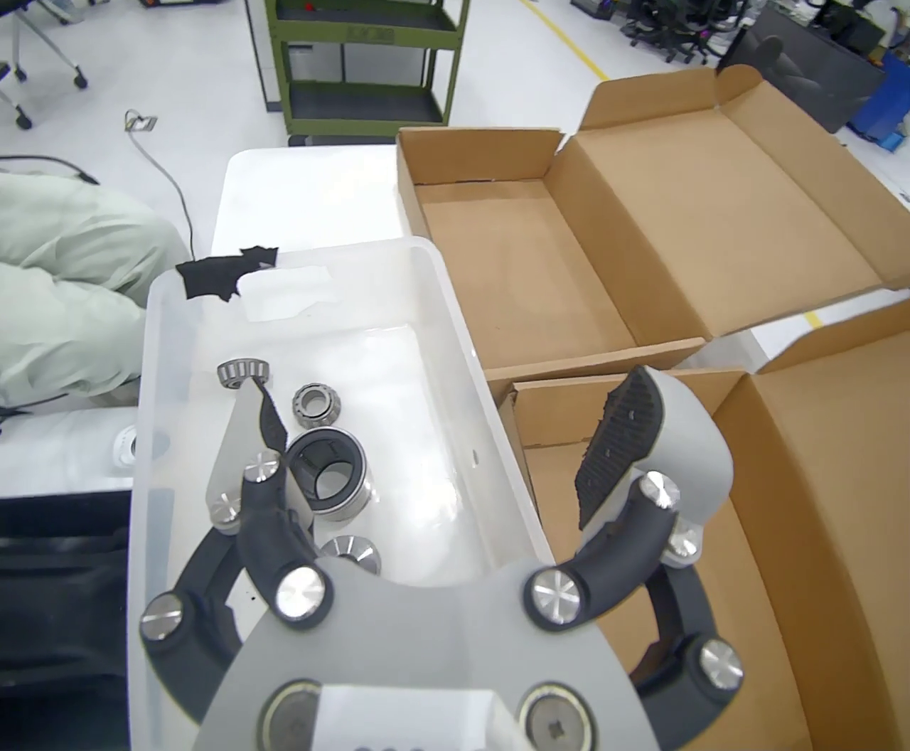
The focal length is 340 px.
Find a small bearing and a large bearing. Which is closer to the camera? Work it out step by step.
Small bearing: pixel (317, 407), depth ~ 28.5 cm
Large bearing: pixel (333, 474), depth ~ 23.4 cm
Compare the depths: 23.4 < 28.5
Closer to the camera: large bearing
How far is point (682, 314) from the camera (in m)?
0.30
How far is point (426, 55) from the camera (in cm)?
137.2
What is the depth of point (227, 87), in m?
1.55
